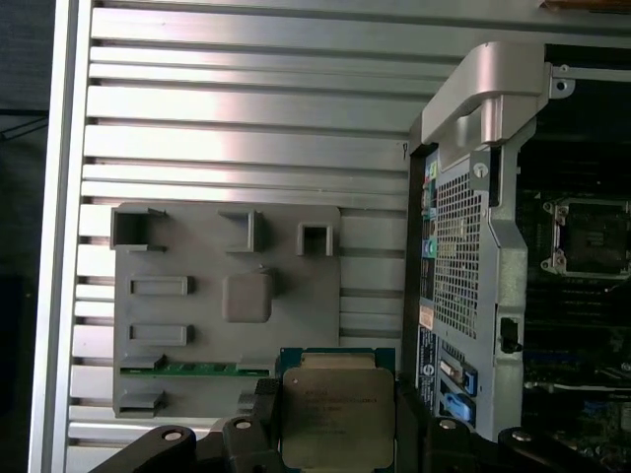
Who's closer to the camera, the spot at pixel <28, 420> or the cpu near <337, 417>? It looks like the cpu near <337, 417> is nearer.
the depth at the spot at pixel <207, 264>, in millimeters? 380 mm from the camera.
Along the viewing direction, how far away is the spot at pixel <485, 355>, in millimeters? I'd estimate 230 mm.
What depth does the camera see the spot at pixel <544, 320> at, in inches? Somewhere near 14.5 in.
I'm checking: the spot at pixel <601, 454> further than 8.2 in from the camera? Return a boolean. true
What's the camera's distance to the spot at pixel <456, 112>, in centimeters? Approximately 26.0 cm.
